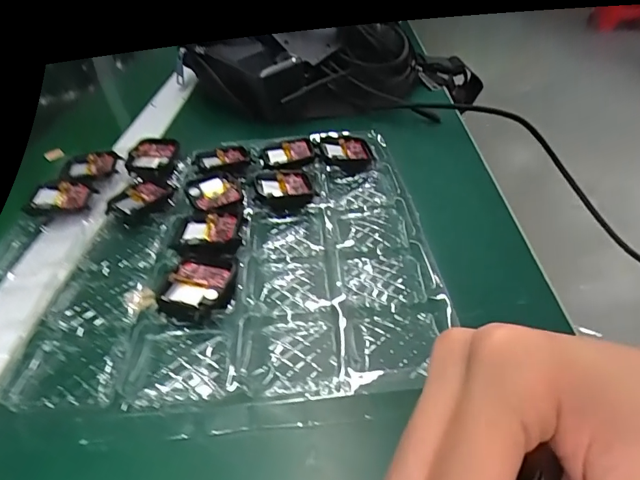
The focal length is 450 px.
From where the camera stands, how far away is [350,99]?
481 mm

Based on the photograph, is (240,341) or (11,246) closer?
(240,341)

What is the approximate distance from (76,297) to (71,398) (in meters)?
0.071

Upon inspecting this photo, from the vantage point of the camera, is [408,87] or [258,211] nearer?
[258,211]

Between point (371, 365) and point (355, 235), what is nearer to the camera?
point (371, 365)

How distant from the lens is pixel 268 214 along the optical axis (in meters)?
0.325

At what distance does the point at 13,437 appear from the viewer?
0.200 metres

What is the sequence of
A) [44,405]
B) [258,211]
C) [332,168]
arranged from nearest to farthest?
[44,405] < [258,211] < [332,168]

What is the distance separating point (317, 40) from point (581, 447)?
449mm

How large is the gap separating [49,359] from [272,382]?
0.385 ft

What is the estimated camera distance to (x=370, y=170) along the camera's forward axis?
0.364 m

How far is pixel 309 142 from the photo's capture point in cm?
38.7

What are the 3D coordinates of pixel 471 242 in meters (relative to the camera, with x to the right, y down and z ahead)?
(0.192, 0.003, 0.571)

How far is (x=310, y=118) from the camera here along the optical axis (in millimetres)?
456

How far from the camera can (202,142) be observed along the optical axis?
53.8 cm

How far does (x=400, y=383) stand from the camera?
0.203 meters

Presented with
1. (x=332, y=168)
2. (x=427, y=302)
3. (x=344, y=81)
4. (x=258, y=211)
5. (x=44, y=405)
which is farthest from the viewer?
(x=344, y=81)

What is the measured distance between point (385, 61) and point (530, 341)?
38.7cm

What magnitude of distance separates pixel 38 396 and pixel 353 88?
0.391m

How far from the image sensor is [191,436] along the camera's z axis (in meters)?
0.204

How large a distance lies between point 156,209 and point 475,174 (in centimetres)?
34.6

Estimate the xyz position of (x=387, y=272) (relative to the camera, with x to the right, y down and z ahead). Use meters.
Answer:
(0.041, 0.020, 0.275)

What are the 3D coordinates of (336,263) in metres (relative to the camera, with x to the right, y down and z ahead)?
(0.010, 0.014, 0.276)
